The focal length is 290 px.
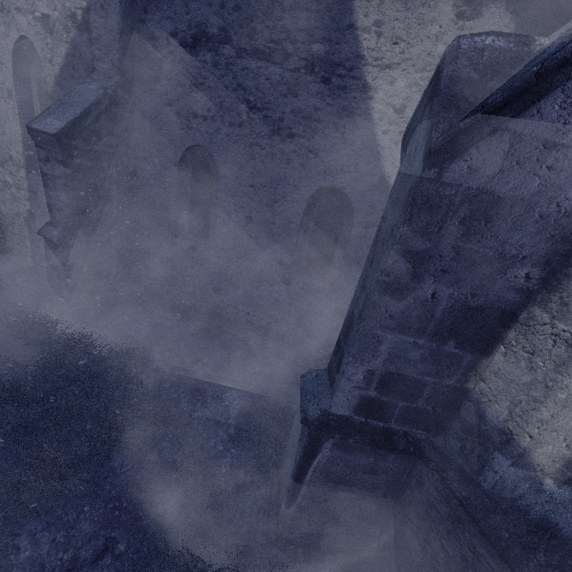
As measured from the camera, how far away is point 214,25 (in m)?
4.88

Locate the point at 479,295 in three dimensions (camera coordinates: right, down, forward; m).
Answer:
(1.44, 0.07, 2.13)

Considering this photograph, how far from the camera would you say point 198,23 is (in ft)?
16.2

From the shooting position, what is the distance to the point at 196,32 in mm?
5008

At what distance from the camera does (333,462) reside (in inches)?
117

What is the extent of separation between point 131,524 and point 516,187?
5.31 m

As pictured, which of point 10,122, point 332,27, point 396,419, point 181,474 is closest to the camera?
point 396,419

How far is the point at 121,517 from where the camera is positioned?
367 cm

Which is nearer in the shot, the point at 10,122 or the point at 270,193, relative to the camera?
the point at 270,193

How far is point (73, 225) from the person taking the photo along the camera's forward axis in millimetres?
5586

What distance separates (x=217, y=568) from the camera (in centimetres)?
319

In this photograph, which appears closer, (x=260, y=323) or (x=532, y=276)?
(x=532, y=276)

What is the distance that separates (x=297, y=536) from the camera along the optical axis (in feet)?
11.9

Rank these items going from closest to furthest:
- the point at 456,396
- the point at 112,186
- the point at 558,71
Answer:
the point at 558,71 < the point at 456,396 < the point at 112,186

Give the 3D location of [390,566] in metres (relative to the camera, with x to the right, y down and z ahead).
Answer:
(1.19, 3.21, 3.28)

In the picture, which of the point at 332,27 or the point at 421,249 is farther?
the point at 332,27

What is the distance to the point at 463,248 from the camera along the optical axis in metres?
1.99

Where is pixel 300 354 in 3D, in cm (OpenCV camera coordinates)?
(35, 161, 673)

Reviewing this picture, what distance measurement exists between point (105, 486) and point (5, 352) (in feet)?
11.1

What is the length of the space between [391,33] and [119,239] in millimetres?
6545

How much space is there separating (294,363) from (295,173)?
167 inches

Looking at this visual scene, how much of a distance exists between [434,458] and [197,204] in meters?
6.13

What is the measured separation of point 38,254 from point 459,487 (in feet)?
34.2
